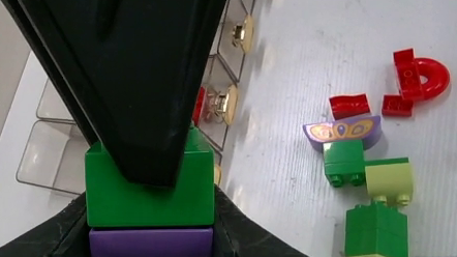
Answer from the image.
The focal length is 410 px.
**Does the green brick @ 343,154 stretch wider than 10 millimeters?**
Yep.

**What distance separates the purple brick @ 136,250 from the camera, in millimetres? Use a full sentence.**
The image puts the purple brick @ 136,250 at a depth of 102 millimeters.

